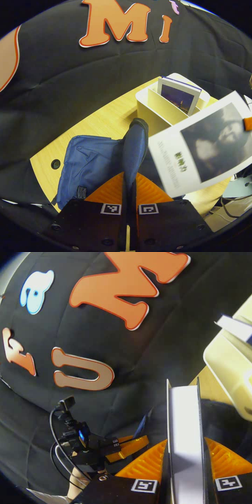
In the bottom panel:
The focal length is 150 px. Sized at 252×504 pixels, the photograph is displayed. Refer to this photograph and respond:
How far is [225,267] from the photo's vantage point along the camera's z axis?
0.30 m

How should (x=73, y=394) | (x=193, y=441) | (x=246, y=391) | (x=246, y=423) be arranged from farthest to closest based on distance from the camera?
(x=73, y=394)
(x=246, y=391)
(x=246, y=423)
(x=193, y=441)

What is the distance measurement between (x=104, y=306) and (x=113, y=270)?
0.14 m

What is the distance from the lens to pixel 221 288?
35.9 centimetres

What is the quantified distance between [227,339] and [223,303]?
242 mm

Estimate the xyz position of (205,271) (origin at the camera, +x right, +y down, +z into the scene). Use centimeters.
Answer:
(21.8, -40.9, 33.0)

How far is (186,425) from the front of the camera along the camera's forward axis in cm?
12.2

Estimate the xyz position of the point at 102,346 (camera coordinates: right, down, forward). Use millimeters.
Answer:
(-94, -135, 566)

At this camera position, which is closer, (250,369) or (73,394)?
(250,369)

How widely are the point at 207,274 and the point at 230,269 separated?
0.10 meters

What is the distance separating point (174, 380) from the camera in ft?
2.23

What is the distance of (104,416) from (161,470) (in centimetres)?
82.2

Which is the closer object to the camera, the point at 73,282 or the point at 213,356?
the point at 213,356

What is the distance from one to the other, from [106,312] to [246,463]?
54.2 centimetres

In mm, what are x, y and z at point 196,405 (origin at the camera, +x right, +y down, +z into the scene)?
(63, 30, 125)

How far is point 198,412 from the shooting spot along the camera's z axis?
0.12 metres

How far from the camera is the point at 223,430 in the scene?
11.30 inches

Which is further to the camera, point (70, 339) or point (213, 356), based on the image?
point (70, 339)

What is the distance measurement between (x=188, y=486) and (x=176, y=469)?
0.02 meters

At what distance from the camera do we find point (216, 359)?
0.34 metres

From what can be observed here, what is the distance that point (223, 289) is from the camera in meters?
0.36

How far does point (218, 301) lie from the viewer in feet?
1.30

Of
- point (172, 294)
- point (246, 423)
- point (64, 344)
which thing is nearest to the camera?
point (246, 423)
